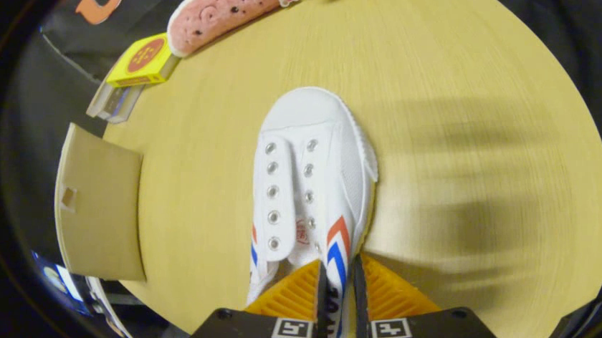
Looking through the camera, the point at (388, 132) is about 17.6cm away.
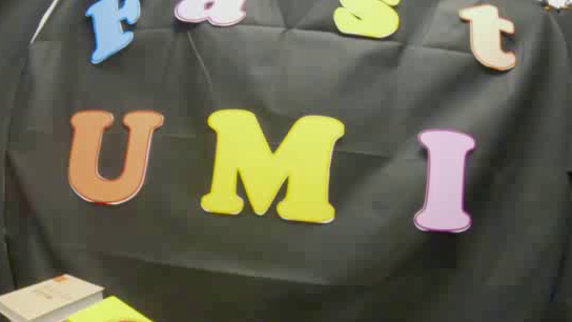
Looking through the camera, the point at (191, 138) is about 96.1cm away.
